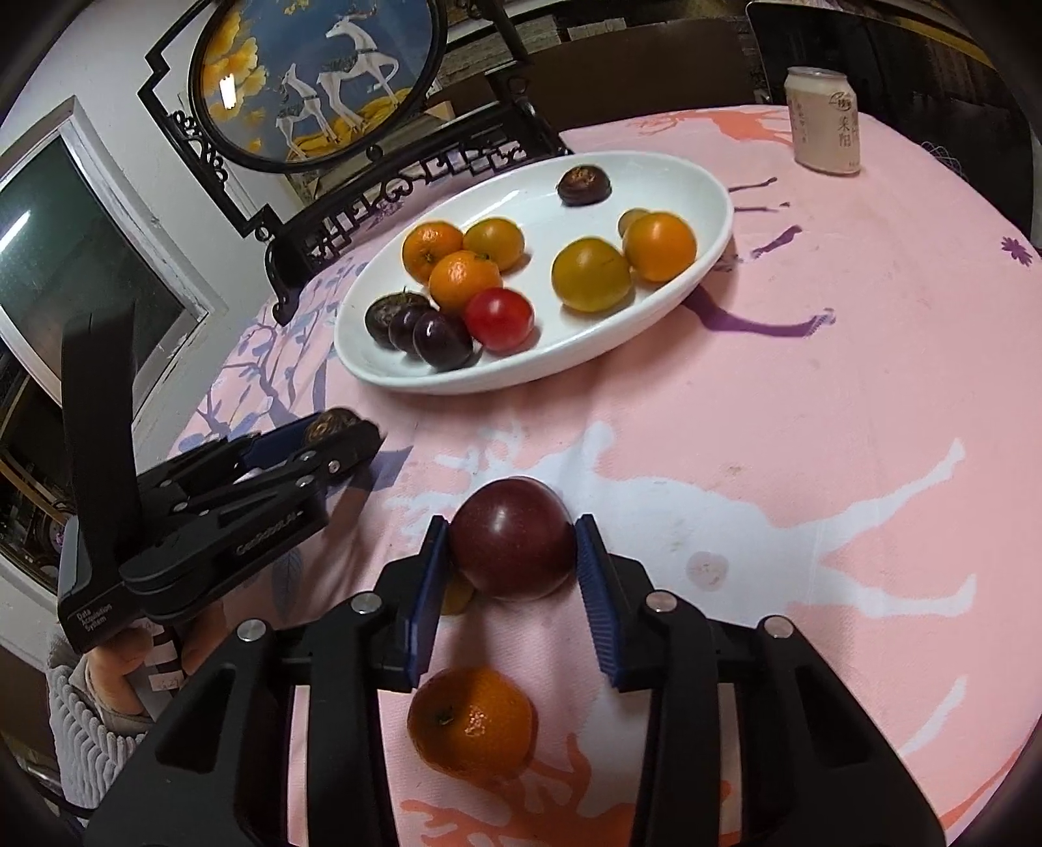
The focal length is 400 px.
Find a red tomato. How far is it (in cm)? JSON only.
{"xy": [497, 316], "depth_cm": 17.8}
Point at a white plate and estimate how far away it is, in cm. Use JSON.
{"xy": [649, 180], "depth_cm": 23.5}
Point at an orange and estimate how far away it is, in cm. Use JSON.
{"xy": [472, 722], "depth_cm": 8.5}
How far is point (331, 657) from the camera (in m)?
0.060
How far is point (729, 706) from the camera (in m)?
0.082
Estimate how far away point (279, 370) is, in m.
0.337
